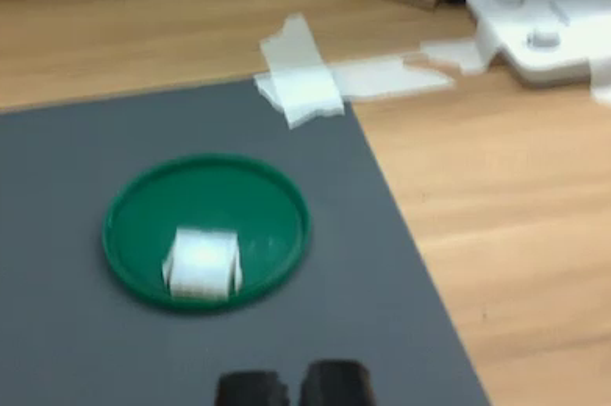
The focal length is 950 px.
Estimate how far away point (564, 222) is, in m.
0.411
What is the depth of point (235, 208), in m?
0.417
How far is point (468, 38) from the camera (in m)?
0.532
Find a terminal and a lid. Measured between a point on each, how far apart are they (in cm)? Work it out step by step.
Terminal: at (202, 261), depth: about 38.2 cm
Lid: at (222, 192), depth: about 42.5 cm
Difference in the image plane: about 2.3 cm
Depth difference = 42.5 - 38.2 = 4.3 cm
Straight-line distance = sqrt(difference in the image plane^2 + depth difference^2) = sqrt(2.3^2 + 4.3^2) = 4.9 cm
